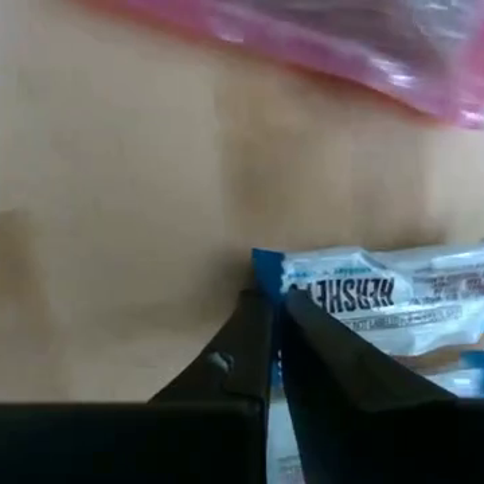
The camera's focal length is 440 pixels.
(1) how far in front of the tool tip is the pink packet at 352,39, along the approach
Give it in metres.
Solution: roughly 0.021 metres
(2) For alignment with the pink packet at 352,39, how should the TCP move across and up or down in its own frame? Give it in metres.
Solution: 0.016 metres right; 0.064 metres up
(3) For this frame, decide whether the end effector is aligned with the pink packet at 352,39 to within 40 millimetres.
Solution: no
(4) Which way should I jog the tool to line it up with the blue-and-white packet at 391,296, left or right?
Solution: right
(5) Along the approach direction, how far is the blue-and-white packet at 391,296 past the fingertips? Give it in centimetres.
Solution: roughly 1.0 centimetres
